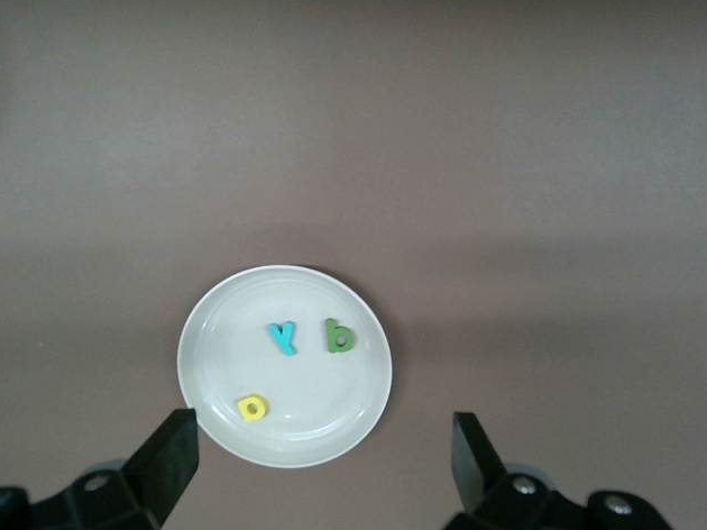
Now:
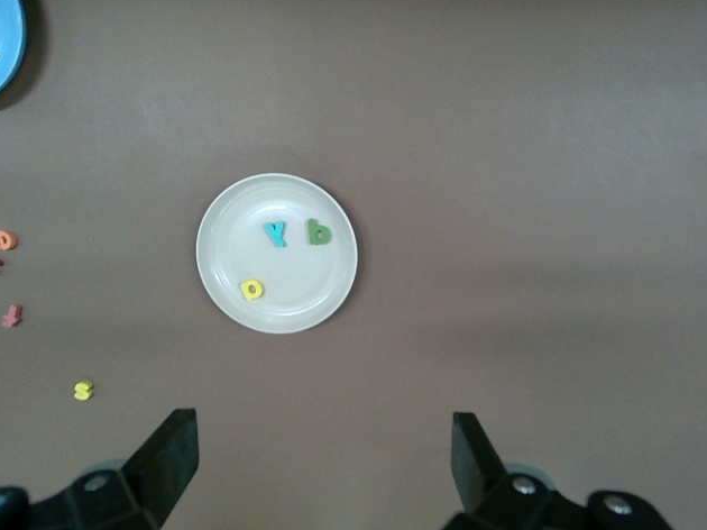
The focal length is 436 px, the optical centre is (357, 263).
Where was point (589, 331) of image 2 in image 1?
[697, 454]
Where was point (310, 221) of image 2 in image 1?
[327, 322]
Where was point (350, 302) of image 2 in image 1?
[384, 418]
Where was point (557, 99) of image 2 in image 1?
[654, 157]
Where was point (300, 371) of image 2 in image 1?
[316, 506]
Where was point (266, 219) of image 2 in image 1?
[269, 319]
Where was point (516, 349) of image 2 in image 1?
[599, 477]
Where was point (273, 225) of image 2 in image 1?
[279, 327]
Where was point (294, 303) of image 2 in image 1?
[308, 425]
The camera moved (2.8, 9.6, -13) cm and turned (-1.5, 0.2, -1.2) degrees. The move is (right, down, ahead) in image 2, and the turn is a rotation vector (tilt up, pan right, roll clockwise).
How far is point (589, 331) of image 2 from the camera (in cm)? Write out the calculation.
Match in image 1: (697, 454)
Lens distortion: small
With the camera's turn undone = (697, 454) rotated by (1.5, -0.2, 1.2) degrees = (687, 447)
Parallax in y = 447 - 331 = 116 px
Pixels from centre = 447 - 263 = 184 px
Depth = (focal length * move down - pixels from centre * move ahead) / parallax = (436 * 9.6 - 184 * (-13)) / 116 = (4185.6 - (-2392)) / 116 = 6577.6 / 116 = 56.7 cm
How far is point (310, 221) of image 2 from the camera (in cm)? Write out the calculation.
Match in image 1: (327, 322)
Lens distortion: small
With the camera's turn undone = (327, 322) rotated by (1.5, -0.2, 1.2) degrees = (324, 310)
Parallax in y = 310 - 221 = 89 px
Pixels from centre = 310 - 263 = 47 px
Depth = (focal length * move down - pixels from centre * move ahead) / parallax = (436 * 9.6 - 47 * (-13)) / 89 = (4185.6 - (-611)) / 89 = 4796.6 / 89 = 53.9 cm
